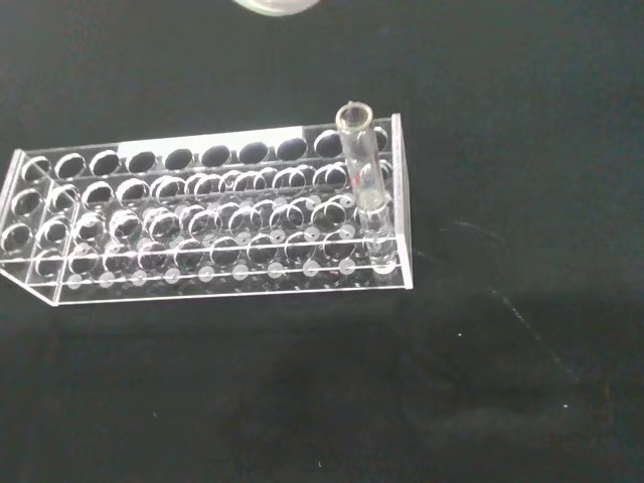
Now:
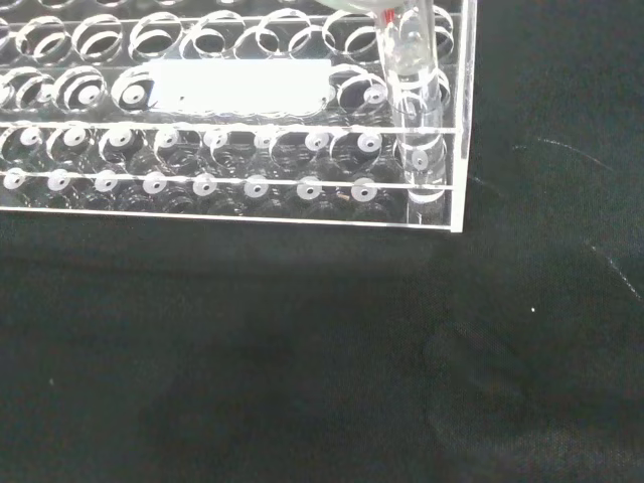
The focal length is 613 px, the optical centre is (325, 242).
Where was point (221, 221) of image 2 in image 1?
[254, 296]
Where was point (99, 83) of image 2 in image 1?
[170, 215]
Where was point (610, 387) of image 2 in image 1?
[509, 378]
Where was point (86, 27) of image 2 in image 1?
[158, 181]
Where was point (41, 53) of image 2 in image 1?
[129, 202]
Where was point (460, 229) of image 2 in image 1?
[411, 286]
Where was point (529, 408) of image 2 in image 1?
[462, 396]
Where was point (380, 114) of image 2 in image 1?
[352, 220]
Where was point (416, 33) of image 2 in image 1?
[372, 182]
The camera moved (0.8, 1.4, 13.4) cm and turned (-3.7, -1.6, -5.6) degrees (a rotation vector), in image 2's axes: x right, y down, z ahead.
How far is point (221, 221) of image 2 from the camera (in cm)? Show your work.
In image 1: (254, 296)
Lens distortion: small
With the camera's turn undone = (254, 296) rotated by (3.7, 1.6, 5.6) degrees = (269, 250)
Disparity in x = 269 - 221 = 48 px
Pixels from centre = 269 - 325 = -56 px
Depth = (focal length × move right - pixels from centre × move ahead) / disparity = (613 × 0.8 - (-56) × 13.4) / 48 = (490.4 - (-750.4)) / 48 = 1240.8 / 48 = 25.8 cm
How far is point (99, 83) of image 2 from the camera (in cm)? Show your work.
In image 1: (170, 215)
Lens distortion: small
With the camera's turn undone = (170, 215) rotated by (3.7, 1.6, 5.6) degrees = (193, 161)
Disparity in x = 193 - 99 = 94 px
Pixels from centre = 193 - 325 = -132 px
Depth = (focal length × move right - pixels from centre × move ahead) / disparity = (613 × 0.8 - (-132) × 13.4) / 94 = (490.4 - (-1768.8)) / 94 = 2259.2 / 94 = 24.0 cm
